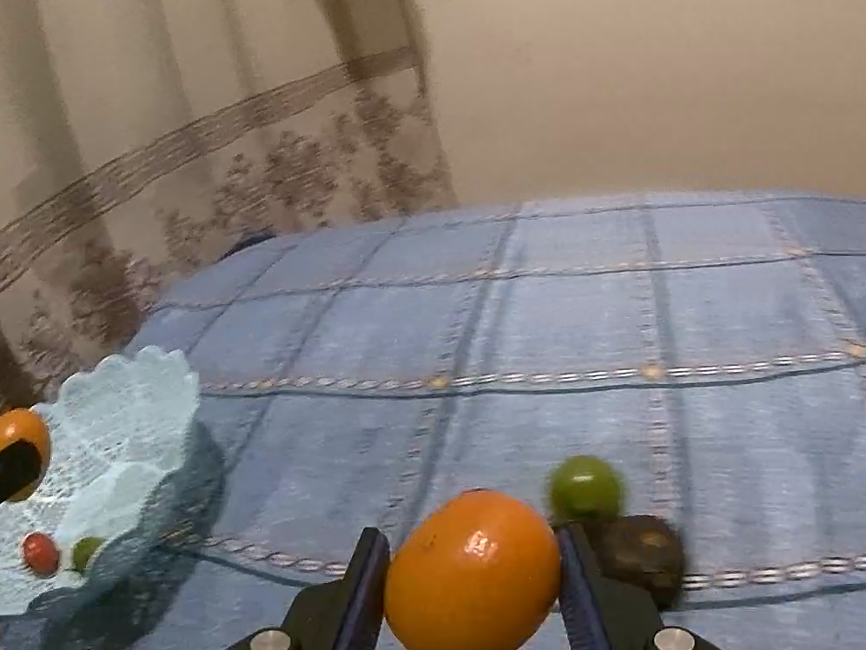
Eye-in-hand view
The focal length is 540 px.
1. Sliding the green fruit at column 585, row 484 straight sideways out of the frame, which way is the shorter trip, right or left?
right
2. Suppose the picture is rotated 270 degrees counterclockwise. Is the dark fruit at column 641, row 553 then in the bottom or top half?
bottom
